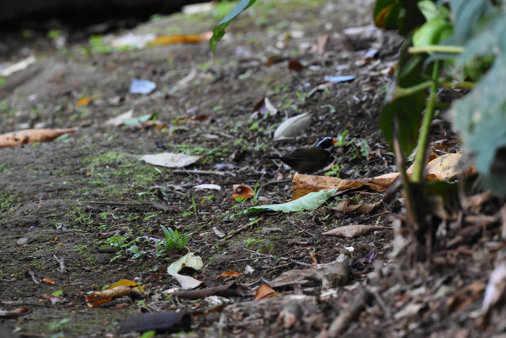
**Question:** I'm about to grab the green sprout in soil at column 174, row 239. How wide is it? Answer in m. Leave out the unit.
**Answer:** 0.06

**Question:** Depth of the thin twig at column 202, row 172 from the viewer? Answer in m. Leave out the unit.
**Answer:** 1.90

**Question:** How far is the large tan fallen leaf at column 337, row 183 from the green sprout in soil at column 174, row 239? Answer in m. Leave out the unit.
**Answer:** 0.38

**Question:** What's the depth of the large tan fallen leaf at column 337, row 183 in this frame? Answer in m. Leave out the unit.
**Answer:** 1.62

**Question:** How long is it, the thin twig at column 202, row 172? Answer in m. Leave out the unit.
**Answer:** 0.16

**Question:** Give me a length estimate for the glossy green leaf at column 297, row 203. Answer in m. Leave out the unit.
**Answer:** 0.19

